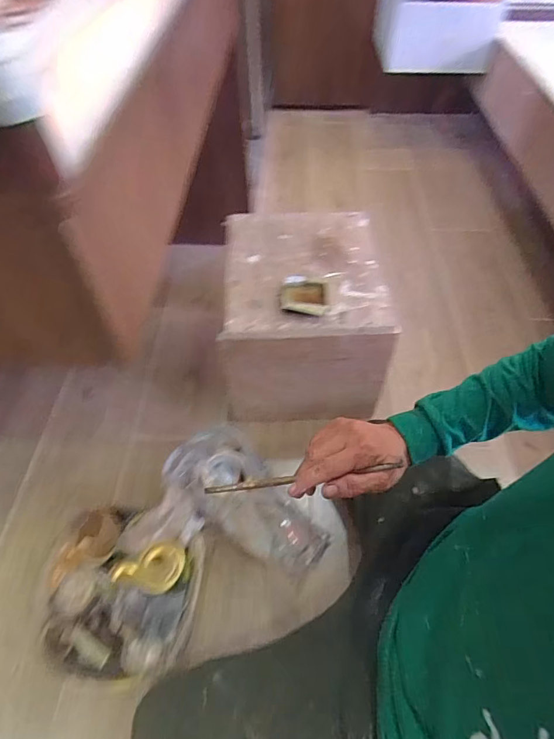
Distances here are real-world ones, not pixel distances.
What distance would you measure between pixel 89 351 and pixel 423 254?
126.7 centimetres

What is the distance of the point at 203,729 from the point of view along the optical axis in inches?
20.77

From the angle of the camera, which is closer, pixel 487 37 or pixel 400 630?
pixel 400 630

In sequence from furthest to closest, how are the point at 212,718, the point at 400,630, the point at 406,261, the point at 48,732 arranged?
the point at 406,261, the point at 48,732, the point at 212,718, the point at 400,630

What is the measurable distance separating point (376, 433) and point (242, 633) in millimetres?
526

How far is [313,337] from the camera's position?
76.6cm

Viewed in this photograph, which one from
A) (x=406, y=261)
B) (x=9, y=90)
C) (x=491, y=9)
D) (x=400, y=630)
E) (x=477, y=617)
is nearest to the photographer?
(x=9, y=90)

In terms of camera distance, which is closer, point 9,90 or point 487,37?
point 9,90

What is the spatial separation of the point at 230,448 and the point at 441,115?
188.0cm

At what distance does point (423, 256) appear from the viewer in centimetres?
139.5

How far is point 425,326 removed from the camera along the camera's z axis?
124.3cm

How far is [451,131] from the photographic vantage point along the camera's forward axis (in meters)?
1.85

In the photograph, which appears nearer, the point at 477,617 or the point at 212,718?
the point at 477,617

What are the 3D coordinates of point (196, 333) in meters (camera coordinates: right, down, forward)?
(-0.231, -0.107, 1.237)

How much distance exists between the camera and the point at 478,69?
171.9 centimetres

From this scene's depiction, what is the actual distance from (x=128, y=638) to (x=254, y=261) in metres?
0.68

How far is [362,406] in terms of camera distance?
3.210 feet

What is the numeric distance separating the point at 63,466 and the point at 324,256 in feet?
2.33

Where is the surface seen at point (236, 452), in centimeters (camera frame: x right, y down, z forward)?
(-8.2, 16.6, 87.4)

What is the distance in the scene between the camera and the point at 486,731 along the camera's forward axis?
1.085 ft

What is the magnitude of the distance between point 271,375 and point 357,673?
511 millimetres

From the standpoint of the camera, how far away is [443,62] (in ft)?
5.26

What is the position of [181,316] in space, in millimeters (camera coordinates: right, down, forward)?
(-272, -152, 1221)
